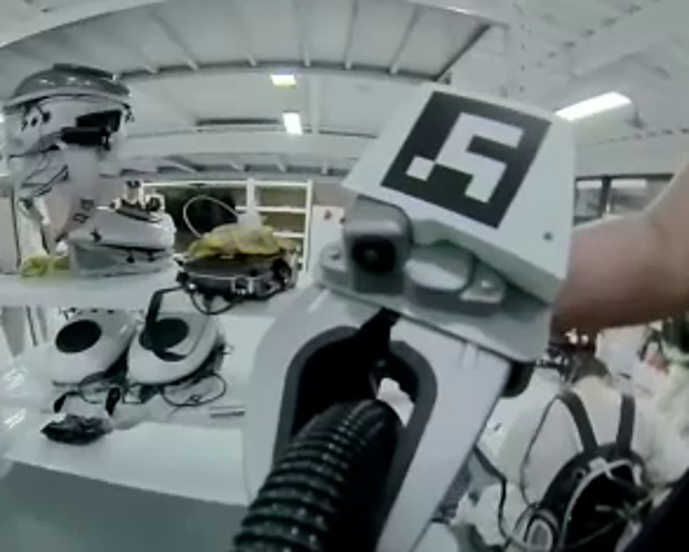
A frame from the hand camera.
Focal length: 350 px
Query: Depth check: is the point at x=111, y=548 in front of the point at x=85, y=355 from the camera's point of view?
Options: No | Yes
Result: Yes
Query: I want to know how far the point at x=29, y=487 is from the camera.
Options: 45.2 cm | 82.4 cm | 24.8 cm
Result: 82.4 cm
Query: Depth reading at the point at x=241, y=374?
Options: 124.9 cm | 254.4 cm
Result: 124.9 cm
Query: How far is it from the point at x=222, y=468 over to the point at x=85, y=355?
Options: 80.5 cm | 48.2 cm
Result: 80.5 cm
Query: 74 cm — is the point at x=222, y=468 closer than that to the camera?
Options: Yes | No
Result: No
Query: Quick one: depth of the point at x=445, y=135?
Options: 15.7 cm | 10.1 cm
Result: 15.7 cm
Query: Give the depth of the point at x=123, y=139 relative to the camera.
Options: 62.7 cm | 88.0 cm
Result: 88.0 cm
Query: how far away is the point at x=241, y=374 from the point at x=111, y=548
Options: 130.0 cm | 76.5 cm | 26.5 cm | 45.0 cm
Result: 76.5 cm
